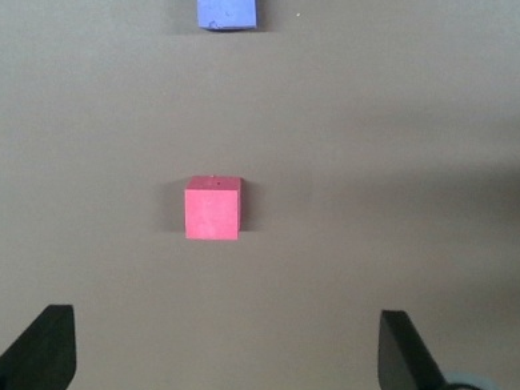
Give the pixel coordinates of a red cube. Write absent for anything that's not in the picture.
<214, 206>
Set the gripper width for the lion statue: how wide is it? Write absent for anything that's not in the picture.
absent
